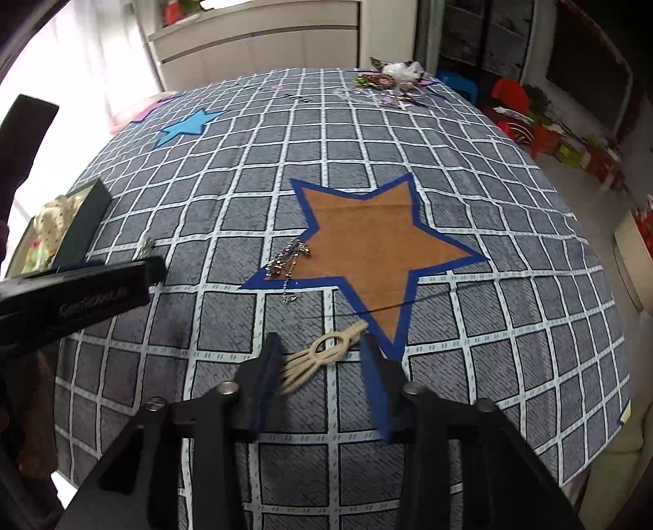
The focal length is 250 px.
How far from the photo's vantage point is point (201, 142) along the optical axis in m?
0.25

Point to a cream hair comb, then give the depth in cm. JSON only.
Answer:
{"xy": [323, 357], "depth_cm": 12.5}

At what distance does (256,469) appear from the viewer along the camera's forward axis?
0.10m

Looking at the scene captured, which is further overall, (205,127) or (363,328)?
(205,127)

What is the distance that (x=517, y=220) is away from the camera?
173 millimetres

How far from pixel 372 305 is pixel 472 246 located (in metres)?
0.09

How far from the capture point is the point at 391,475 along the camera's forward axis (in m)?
0.09

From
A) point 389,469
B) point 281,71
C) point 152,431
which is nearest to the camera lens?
point 152,431

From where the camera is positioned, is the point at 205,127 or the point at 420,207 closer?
the point at 420,207

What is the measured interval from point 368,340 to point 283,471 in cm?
8.0

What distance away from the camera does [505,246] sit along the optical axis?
0.16 meters

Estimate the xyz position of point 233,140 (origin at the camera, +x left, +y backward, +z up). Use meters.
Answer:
(0.099, -0.245, 0.159)

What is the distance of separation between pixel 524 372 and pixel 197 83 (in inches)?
68.18

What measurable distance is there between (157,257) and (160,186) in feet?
0.39

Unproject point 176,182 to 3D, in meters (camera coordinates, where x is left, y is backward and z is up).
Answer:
(0.145, -0.211, 0.097)

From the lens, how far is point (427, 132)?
0.813ft

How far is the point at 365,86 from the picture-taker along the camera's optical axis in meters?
0.33

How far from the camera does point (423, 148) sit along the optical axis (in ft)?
0.75
